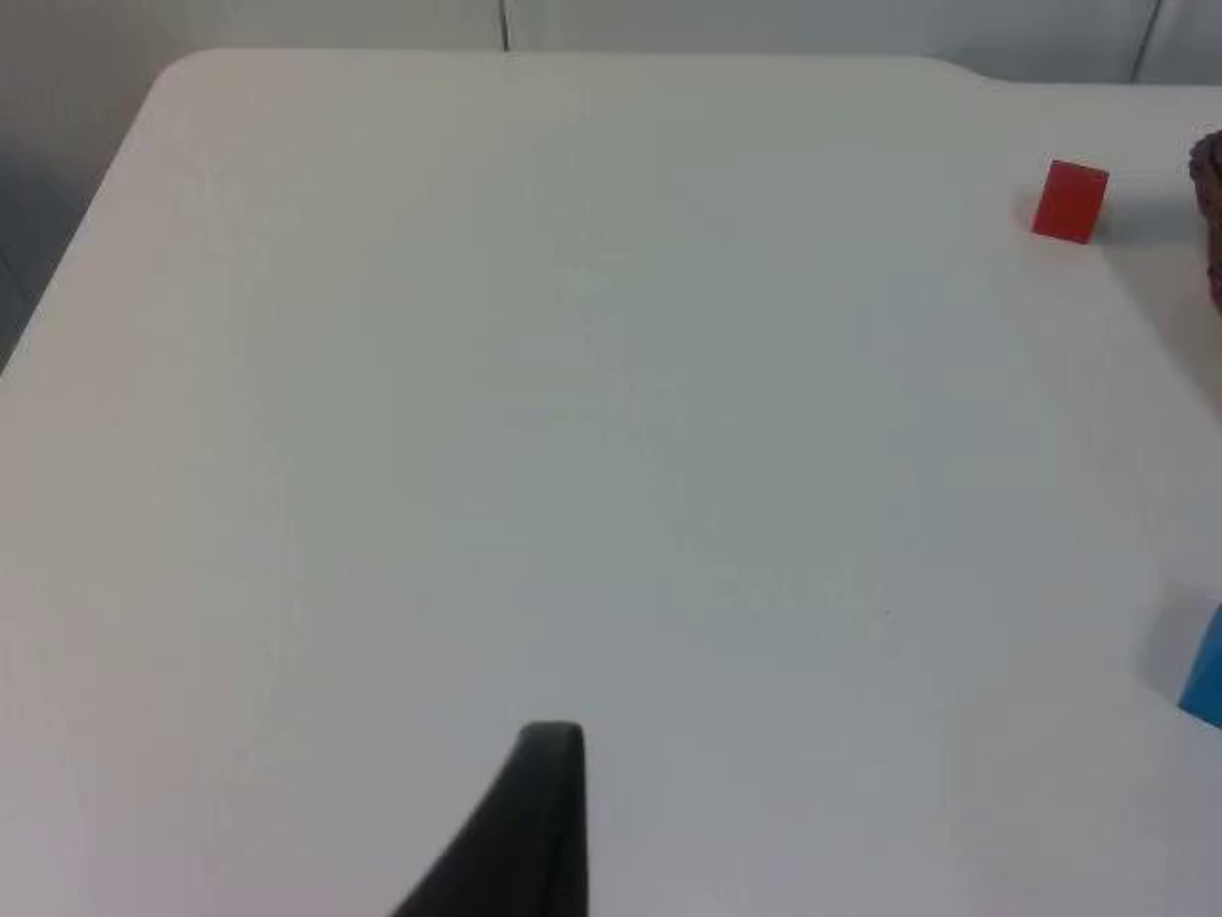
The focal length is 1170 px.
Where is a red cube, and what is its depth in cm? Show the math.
Position in the image: (1070, 201)
Edges: (1059, 238), (1081, 165)
Size in the image = √((1081 - 1059)² + (238 - 165)²) = 76 px
Actual size ≈ 3.8 cm
Depth = focal length · actual size / size in the image = 1170 · 3.8 / 76 = 58.5 cm
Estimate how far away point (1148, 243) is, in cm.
62.3
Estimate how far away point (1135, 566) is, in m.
0.485
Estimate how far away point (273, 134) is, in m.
0.684
